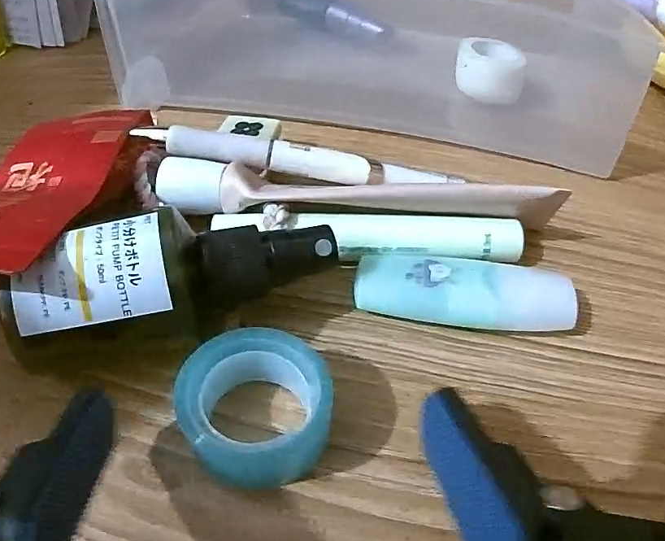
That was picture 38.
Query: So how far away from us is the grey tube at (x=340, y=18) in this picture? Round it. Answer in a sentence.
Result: The range from the camera to the grey tube at (x=340, y=18) is 0.19 metres.
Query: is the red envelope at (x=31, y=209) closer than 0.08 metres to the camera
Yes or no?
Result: no
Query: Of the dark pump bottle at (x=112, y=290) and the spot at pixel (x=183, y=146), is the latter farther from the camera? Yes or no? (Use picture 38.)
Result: yes
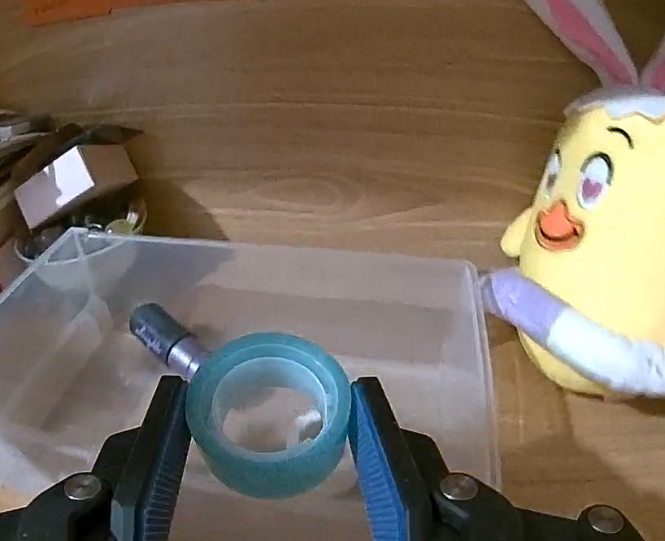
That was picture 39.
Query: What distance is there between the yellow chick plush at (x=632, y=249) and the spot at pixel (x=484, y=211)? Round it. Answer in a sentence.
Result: Measured in 3D, the distance from the yellow chick plush at (x=632, y=249) to the spot at pixel (x=484, y=211) is 0.17 metres.
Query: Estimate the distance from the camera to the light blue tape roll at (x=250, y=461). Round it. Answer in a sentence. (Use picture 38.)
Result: The image puts the light blue tape roll at (x=250, y=461) at a depth of 0.11 metres.
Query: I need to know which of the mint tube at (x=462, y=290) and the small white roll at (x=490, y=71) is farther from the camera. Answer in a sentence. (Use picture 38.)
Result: When the mint tube at (x=462, y=290) and the small white roll at (x=490, y=71) are compared by camera distance, the farther is the small white roll.
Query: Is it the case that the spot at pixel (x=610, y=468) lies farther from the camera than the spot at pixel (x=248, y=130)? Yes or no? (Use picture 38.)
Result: no
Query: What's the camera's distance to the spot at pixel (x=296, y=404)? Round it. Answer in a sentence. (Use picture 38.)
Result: The spot at pixel (x=296, y=404) has a depth from the camera of 0.14 metres.
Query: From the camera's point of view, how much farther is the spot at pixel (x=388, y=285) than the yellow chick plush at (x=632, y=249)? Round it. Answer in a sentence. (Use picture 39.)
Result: Taking the yellow chick plush at (x=632, y=249) as the reference, the spot at pixel (x=388, y=285) is farther away by 0.07 metres.
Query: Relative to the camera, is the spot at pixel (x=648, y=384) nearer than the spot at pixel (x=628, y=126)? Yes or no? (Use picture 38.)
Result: yes
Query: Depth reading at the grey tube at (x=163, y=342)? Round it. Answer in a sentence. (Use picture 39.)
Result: The depth of the grey tube at (x=163, y=342) is 0.29 metres.
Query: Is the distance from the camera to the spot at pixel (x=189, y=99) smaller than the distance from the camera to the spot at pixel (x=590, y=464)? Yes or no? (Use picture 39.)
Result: no
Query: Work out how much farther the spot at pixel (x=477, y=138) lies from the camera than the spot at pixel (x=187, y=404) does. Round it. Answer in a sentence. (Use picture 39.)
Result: The range offset of the spot at pixel (x=477, y=138) beyond the spot at pixel (x=187, y=404) is 0.23 metres.
